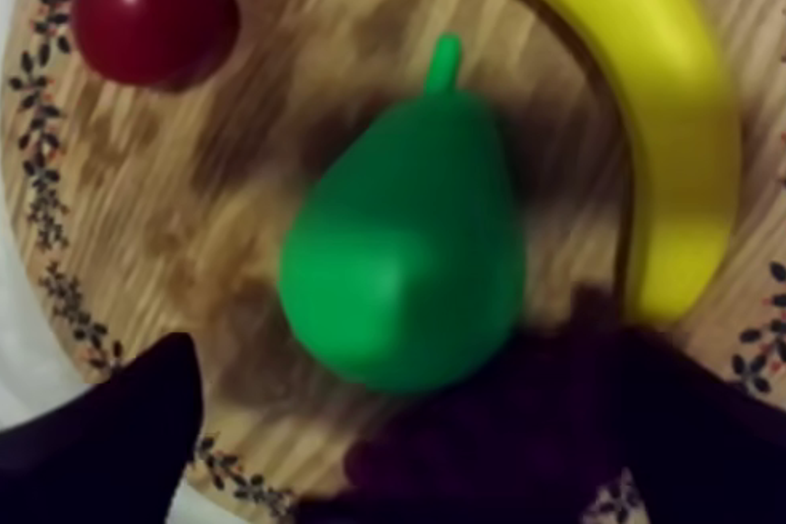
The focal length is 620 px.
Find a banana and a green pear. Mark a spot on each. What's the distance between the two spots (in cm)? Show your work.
Banana: pixel (668, 115), depth ≈ 14.7 cm
Green pear: pixel (406, 251), depth ≈ 14.7 cm
Offset in the image plane ≈ 7.6 cm
Depth offset = 14.7 − 14.7 = 0.0 cm
Distance = √(offset in the image plane² + depth offset²) = √(7.6² + 0.0²) = 7.6 cm
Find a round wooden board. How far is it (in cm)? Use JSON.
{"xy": [142, 211], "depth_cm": 22.6}
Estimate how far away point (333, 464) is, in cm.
23.6
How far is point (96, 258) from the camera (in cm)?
23.3
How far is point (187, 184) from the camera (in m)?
0.220
